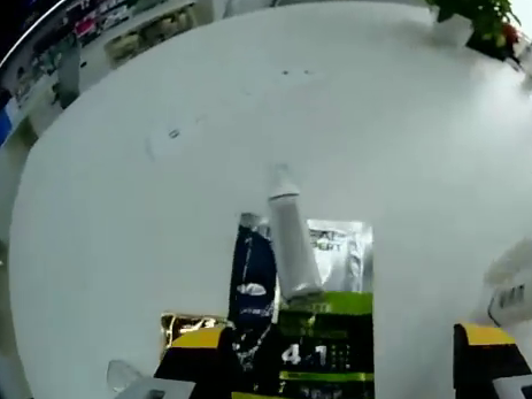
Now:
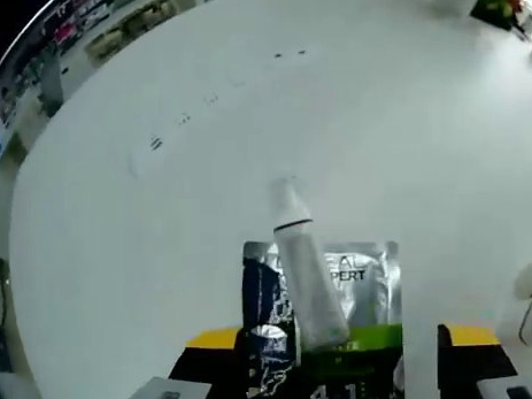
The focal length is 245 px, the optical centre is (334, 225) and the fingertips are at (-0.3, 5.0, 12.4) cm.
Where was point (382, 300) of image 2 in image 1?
[354, 270]
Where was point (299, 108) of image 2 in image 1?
[299, 116]
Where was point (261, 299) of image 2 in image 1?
[249, 260]
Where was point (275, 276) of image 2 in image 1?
[263, 242]
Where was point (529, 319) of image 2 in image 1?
[496, 295]
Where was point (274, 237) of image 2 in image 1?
[266, 207]
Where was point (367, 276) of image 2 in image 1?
[343, 249]
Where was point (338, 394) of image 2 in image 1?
[309, 356]
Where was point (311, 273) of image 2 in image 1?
[294, 236]
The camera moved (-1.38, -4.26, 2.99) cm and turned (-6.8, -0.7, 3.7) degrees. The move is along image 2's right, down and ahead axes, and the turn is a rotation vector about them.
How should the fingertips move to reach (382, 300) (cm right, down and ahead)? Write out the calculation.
Match in image 1: (354, 270)
Lens distortion: small
Without the rotation = (354, 270) rotated by (6.8, 0.7, -3.7) degrees = (359, 239)
Parallax in y = 239 - 300 = -61 px
Pixels from centre = 239 - 225 = 14 px
Depth = (focal length * move down - pixels from centre * move ahead) / parallax = (245 * (-4.26) - 14 * 2.99) / (-61) = (-1043.7 - 41.86) / (-61) = -1085.56 / (-61) = 17.8 cm
Right of the camera ~ 3.6 cm
Down from the camera ~ 5.7 cm
Offset = (right, down, depth) - fingertips = (3.6, 5.7, 17.8) - (-0.3, 5.0, 12.4) = (3.9, 0.7, 5.4) cm
Between the fingers? no
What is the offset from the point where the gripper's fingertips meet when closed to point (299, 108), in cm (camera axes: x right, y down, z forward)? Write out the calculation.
Match in image 1: (299, 116)
Lens distortion: large, but it mostly cancels out here
Without the rotation = (299, 116) rotated by (6.8, 0.7, -3.7) degrees = (292, 82)
Parallax in y = 82 - 108 = -26 px
Pixels from centre = 82 - 225 = -143 px
Depth = (focal length * move down - pixels from centre * move ahead) / parallax = (245 * (-4.26) - (-143) * 2.99) / (-26) = (-1043.7 - (-427.57)) / (-26) = -616.13 / (-26) = 23.7 cm
Right of the camera ~ -3.7 cm
Down from the camera ~ -12.4 cm
Offset = (right, down, depth) - fingertips = (-3.7, -12.4, 23.7) - (-0.3, 5.0, 12.4) = (-3.4, -17.4, 11.3) cm
Between the fingers? no
